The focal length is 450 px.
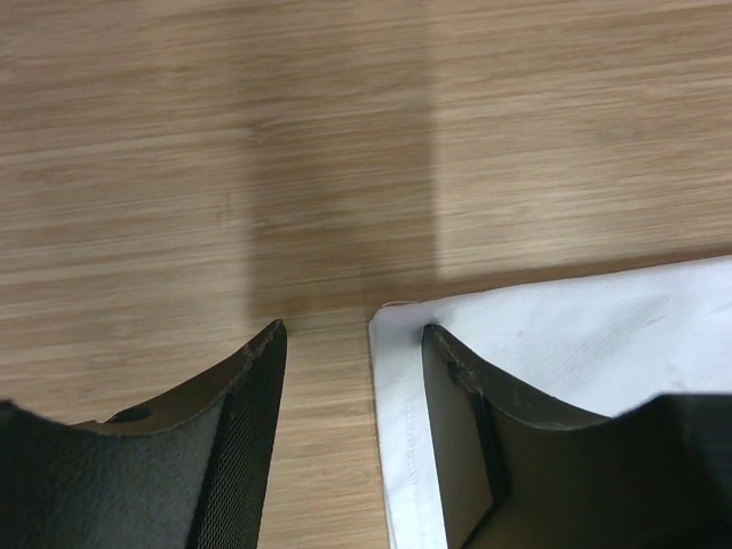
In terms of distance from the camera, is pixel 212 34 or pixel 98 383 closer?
pixel 212 34

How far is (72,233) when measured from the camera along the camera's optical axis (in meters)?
0.136

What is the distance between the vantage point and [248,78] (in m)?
0.123

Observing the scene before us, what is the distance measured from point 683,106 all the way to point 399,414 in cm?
13.8

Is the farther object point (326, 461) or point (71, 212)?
point (326, 461)

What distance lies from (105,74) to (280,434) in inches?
5.13

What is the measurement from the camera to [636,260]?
0.501 feet

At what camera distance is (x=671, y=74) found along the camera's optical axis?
130 millimetres

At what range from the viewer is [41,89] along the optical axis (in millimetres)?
120

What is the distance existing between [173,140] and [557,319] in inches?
5.44

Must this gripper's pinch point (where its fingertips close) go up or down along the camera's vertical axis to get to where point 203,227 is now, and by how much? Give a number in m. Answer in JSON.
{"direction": "up", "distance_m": 0.034}

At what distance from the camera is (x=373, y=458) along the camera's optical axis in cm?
17.8

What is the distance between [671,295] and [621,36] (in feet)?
0.294

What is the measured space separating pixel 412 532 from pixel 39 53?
21.6 cm

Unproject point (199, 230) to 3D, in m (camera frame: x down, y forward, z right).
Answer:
(-0.014, 0.138, -0.052)

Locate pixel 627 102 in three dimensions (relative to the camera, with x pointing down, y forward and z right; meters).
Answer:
(-0.052, 0.132, 0.078)

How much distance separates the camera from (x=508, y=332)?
6.29 inches

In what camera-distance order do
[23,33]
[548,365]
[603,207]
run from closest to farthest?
1. [23,33]
2. [603,207]
3. [548,365]

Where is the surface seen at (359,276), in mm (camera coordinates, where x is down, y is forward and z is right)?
(0, 148, -2)

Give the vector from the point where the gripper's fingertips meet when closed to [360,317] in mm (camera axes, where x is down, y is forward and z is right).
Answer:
(-4, 4, 1)

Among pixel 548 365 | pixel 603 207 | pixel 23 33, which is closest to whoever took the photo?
pixel 23 33

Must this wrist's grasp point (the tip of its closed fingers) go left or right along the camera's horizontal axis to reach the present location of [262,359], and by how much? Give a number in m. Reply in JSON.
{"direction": "left", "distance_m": 0.022}

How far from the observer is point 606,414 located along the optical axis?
0.591 feet

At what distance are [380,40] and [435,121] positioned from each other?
2.7 centimetres

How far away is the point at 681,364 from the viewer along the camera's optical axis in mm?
171

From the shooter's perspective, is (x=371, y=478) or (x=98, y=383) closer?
(x=98, y=383)

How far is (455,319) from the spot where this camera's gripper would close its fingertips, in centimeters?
3.5
